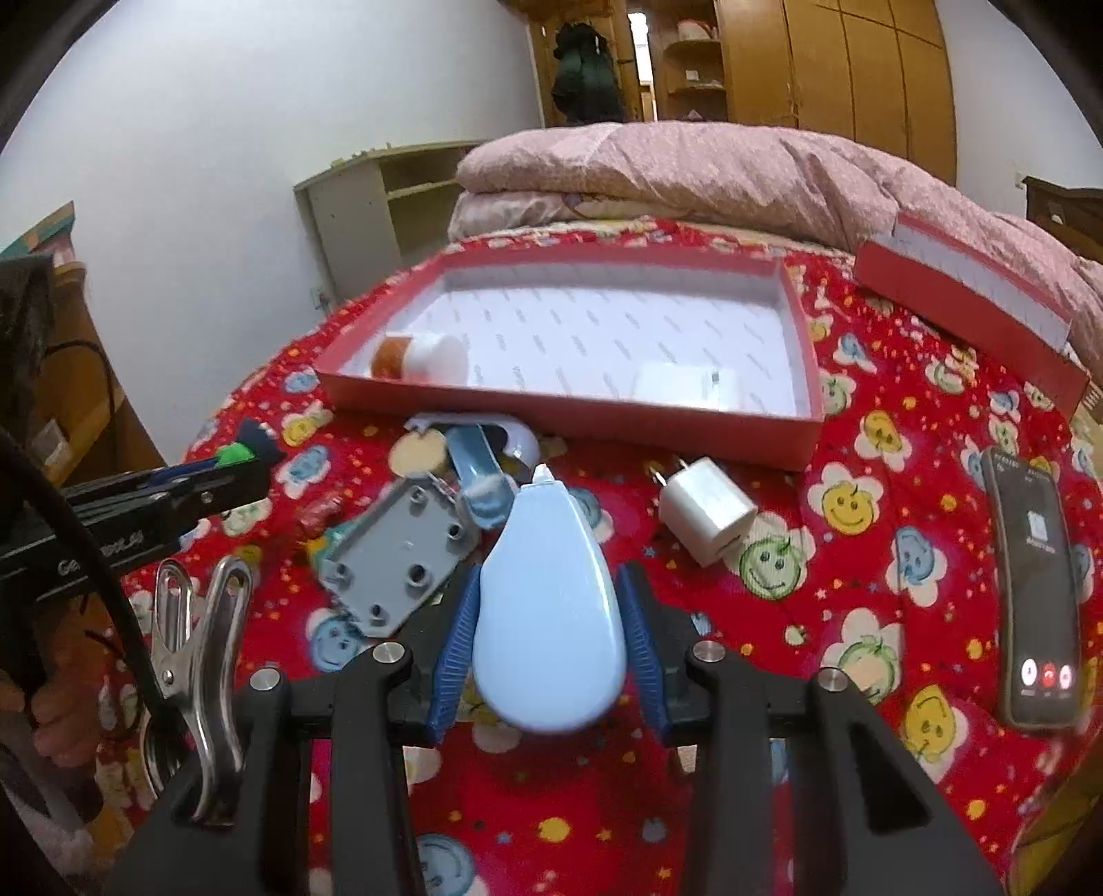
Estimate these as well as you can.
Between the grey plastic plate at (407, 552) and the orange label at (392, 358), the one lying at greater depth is the orange label.
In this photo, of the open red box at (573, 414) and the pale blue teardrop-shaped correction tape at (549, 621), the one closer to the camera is the pale blue teardrop-shaped correction tape.
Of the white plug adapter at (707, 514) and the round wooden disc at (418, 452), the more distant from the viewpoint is the round wooden disc.
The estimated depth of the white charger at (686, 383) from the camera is 186 millimeters.
